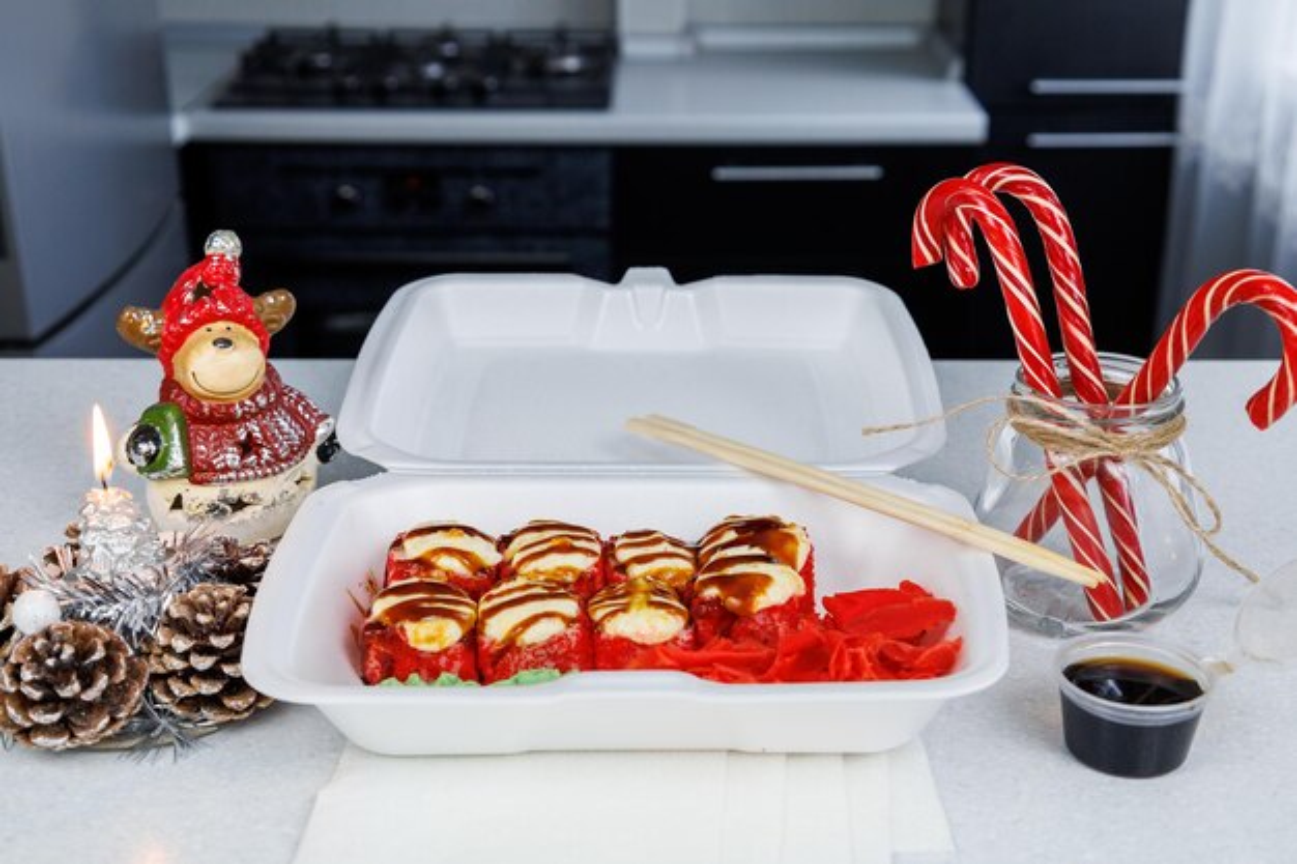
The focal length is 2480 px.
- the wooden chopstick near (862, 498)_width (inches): 0.3
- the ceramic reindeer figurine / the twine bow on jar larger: twine bow on jar
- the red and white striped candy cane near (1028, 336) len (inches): 6.1
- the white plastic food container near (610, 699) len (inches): 9.2
